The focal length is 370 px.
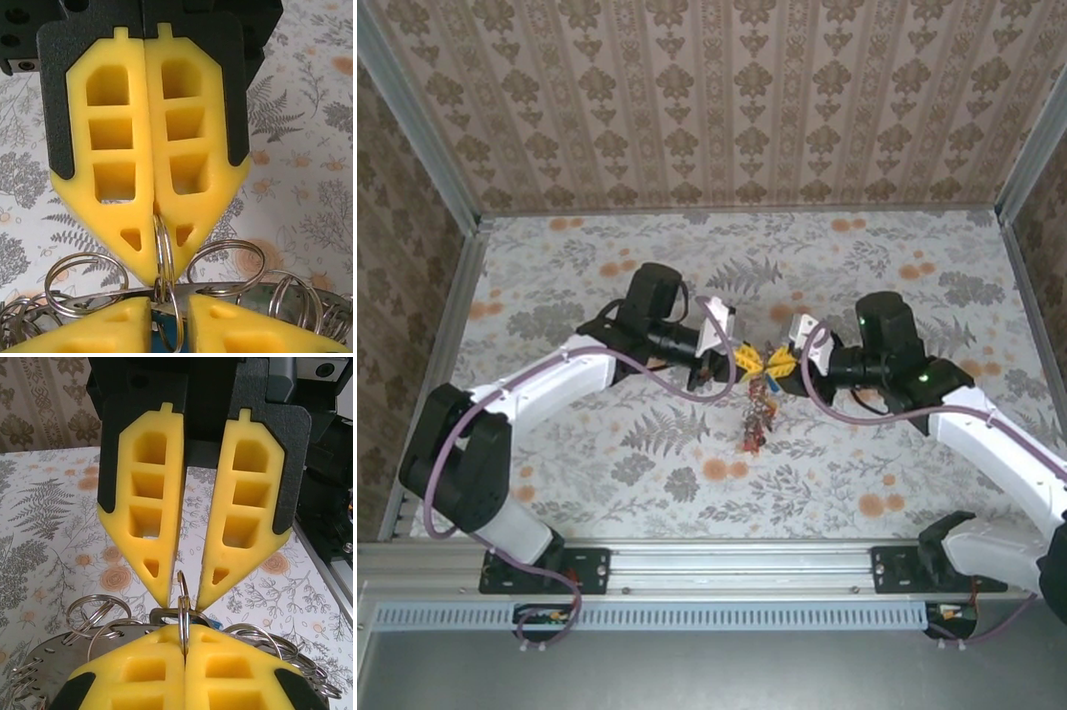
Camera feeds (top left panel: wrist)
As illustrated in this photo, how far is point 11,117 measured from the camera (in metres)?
0.413

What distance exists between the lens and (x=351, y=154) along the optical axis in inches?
15.99

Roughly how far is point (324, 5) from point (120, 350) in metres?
0.670

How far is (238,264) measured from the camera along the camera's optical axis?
12.65 inches

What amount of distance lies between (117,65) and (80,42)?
0.41 inches

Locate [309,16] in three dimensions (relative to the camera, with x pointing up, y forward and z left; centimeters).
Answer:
(24.9, 58.1, -20.7)

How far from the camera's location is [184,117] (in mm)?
96

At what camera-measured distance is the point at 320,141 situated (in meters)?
0.415

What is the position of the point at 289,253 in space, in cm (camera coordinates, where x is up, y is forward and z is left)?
(-6.7, 33.1, -9.9)

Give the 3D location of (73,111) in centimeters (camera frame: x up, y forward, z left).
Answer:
(1.6, 8.9, 2.5)

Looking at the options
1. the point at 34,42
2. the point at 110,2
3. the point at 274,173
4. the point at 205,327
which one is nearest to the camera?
the point at 205,327

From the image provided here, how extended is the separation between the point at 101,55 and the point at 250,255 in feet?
0.881

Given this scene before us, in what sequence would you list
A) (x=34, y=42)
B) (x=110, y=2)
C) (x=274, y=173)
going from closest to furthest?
1. (x=110, y=2)
2. (x=34, y=42)
3. (x=274, y=173)

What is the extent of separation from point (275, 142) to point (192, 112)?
1.093 ft

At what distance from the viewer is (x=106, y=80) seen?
0.095 m

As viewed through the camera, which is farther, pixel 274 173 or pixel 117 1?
pixel 274 173

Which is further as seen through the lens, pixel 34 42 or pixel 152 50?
pixel 34 42

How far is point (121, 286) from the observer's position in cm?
30.3

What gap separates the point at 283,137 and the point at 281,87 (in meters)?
0.087

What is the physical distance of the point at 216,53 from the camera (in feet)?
0.313

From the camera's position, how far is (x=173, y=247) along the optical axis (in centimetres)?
9.5

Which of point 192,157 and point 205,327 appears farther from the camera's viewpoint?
point 192,157

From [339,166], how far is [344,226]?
0.239ft
